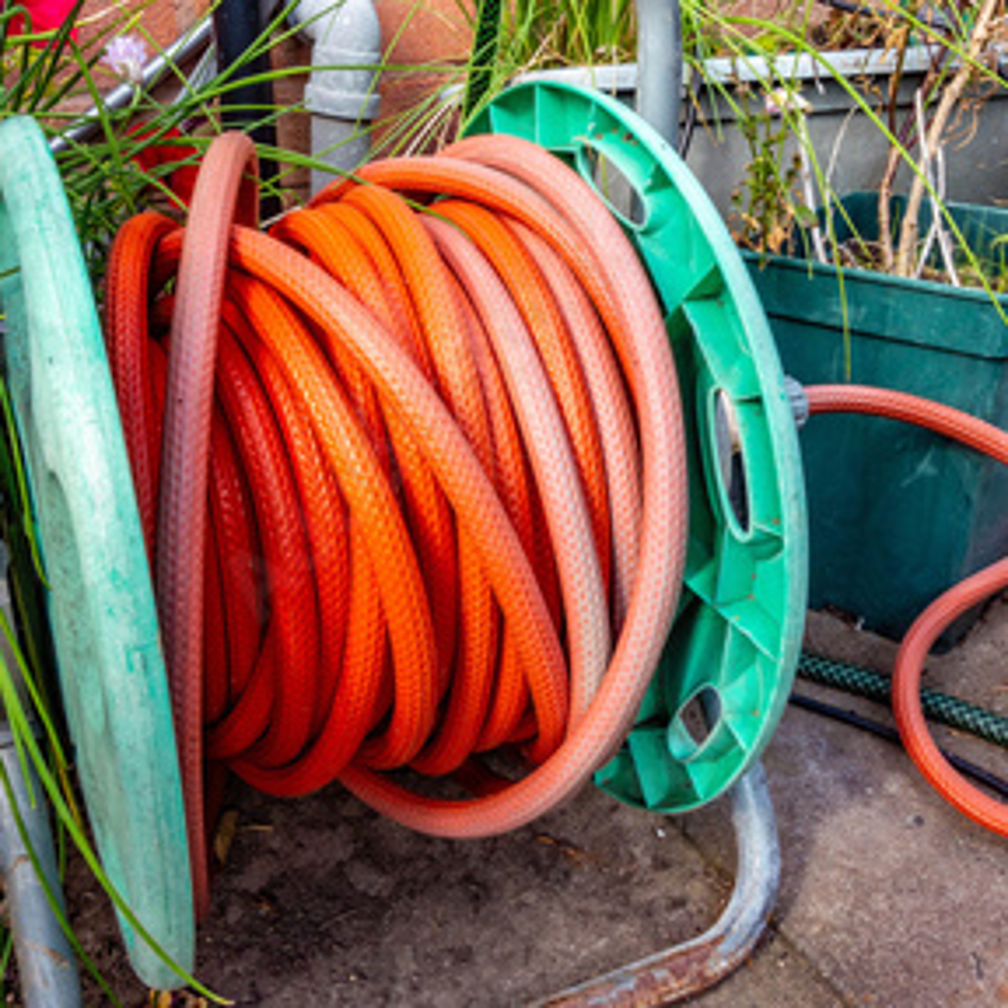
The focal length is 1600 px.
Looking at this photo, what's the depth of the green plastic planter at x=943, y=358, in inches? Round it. 36 in
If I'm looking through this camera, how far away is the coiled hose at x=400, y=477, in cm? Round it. 66 cm
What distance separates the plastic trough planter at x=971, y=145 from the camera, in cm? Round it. 112 cm
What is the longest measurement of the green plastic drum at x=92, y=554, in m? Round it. 0.29 m
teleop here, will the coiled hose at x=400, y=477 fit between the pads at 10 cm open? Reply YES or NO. NO
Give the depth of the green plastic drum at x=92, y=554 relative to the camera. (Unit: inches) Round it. 20 in
